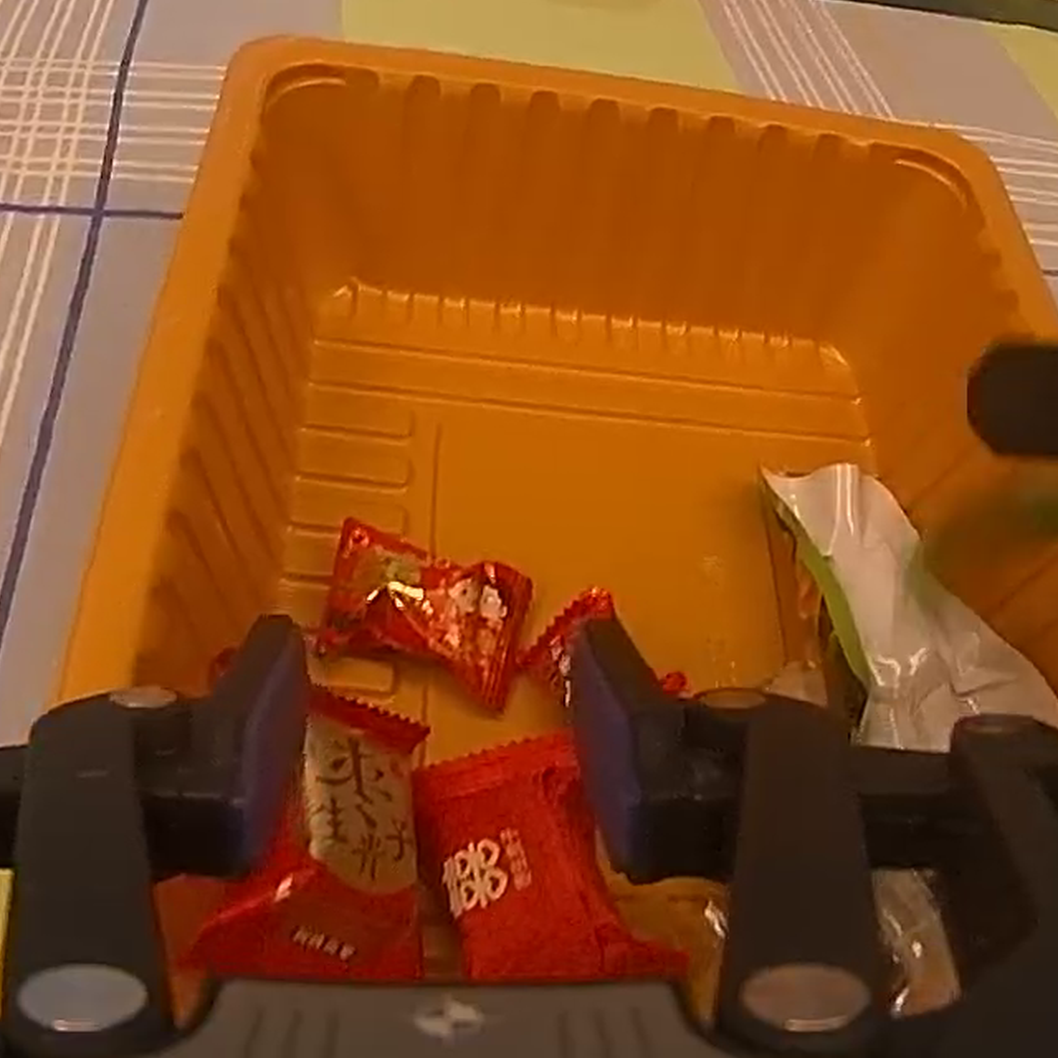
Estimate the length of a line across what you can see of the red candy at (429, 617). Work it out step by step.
Actual span ≈ 4.5 cm
Edge pixels: (328, 588), (523, 645)
Span in the image = sqrt((523 - 328)^2 + (645 - 588)^2) = 203 px
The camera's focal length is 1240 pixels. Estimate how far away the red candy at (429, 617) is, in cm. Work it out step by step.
Depth = focal length * actual span / span in the image = 1240 * 4.5 / 203 = 27.5 cm
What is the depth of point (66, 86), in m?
0.41
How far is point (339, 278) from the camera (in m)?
0.35
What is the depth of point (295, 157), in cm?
32.0
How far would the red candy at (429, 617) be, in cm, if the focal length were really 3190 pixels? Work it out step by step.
Depth = focal length * actual span / span in the image = 3190 * 4.5 / 203 = 70.7 cm
